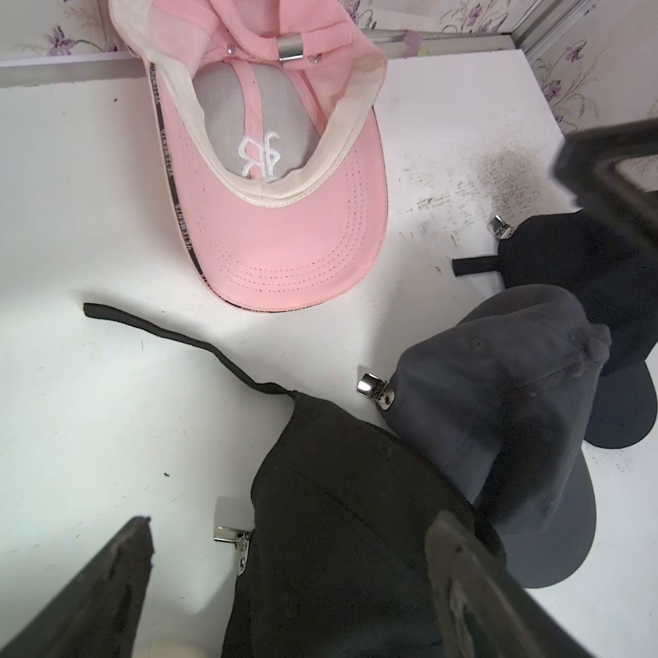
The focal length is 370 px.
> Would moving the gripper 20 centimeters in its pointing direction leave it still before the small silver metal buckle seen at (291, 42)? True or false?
true
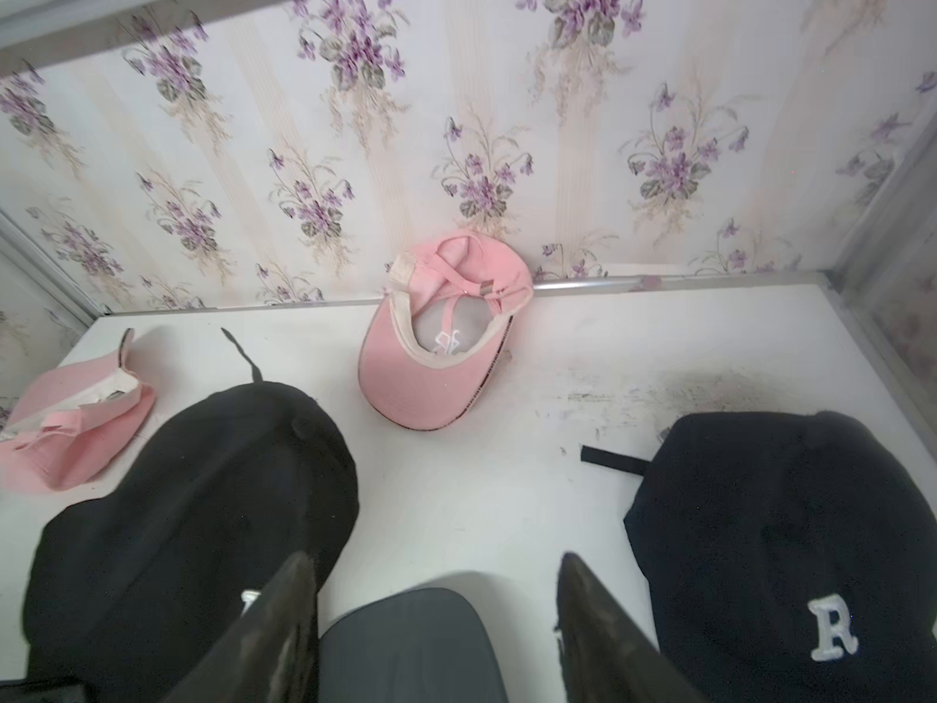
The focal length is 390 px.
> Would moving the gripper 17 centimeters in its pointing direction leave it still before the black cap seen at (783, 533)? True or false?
false
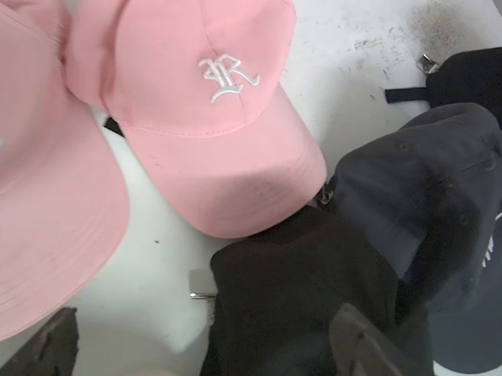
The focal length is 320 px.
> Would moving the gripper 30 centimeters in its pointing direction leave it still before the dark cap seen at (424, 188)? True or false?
false
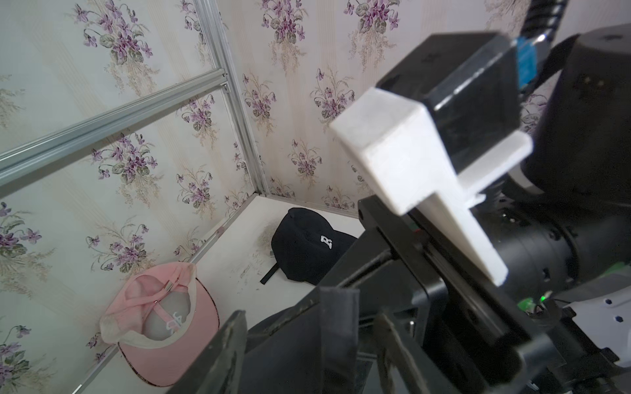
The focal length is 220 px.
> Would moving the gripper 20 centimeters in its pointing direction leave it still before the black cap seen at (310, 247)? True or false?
true
